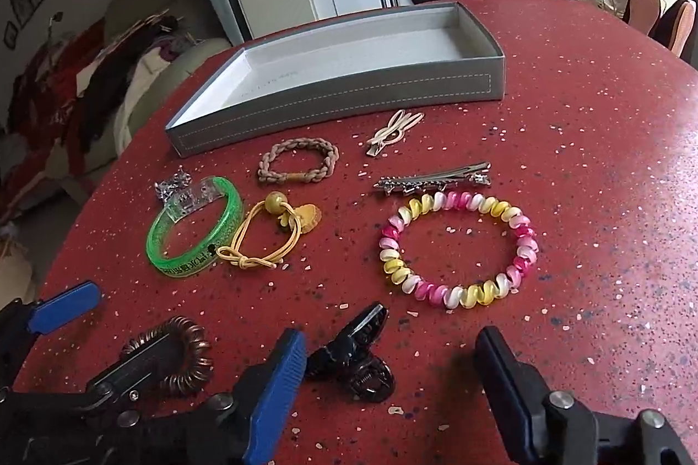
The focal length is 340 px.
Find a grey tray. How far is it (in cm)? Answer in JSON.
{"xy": [344, 99], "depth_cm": 23.3}
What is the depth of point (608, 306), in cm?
12.4
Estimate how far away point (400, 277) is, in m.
0.146
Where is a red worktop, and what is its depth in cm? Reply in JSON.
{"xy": [647, 215], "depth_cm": 14.7}
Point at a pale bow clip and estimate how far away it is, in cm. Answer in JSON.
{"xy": [393, 132], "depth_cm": 22.5}
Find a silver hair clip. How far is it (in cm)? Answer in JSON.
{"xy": [434, 184], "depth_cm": 17.9}
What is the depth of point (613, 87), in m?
0.228
